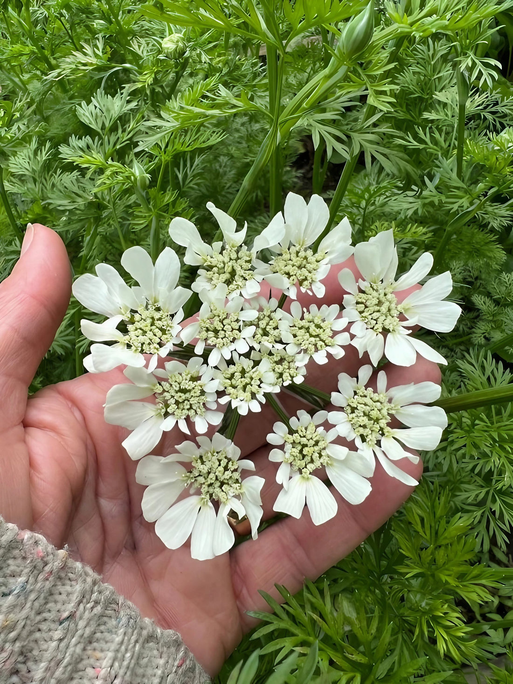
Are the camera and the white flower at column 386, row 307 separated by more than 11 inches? no
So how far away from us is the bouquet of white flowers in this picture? 6.5 inches
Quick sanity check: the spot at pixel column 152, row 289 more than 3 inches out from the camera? yes
